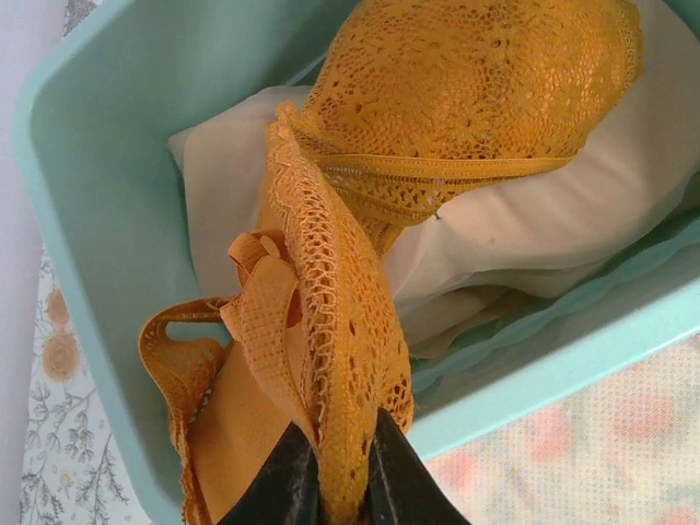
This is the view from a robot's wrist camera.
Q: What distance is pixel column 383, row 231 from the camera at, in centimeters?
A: 19.0 cm
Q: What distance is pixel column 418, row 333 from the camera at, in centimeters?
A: 25.4 cm
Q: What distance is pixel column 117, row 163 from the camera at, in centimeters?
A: 23.9 cm
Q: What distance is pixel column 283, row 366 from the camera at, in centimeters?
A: 8.4 cm
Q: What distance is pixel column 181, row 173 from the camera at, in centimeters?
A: 27.7 cm
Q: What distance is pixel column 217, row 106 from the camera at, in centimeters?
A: 26.7 cm
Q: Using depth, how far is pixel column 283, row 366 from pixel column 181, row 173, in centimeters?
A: 22.4 cm
